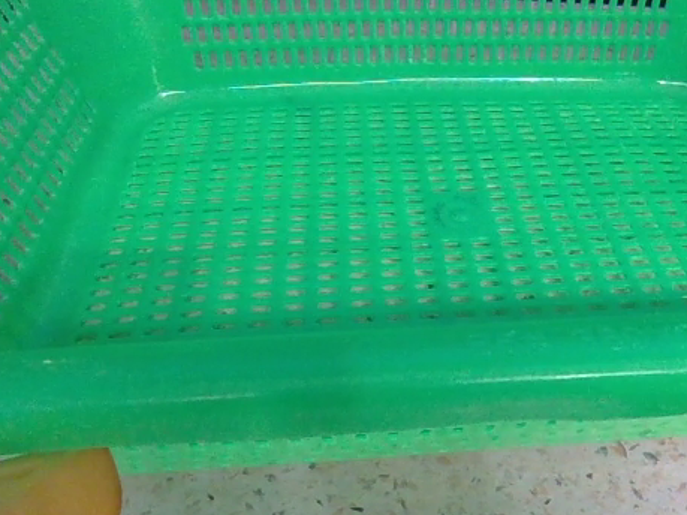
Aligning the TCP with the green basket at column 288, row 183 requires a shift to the left.
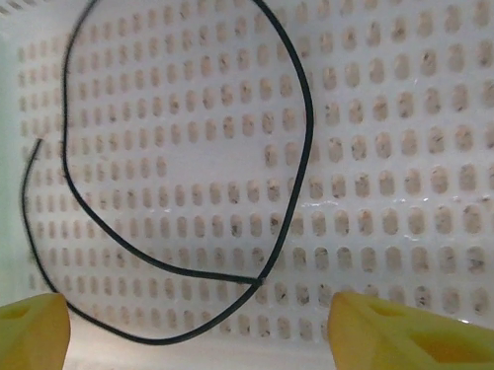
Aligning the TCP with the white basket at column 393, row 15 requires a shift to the right.
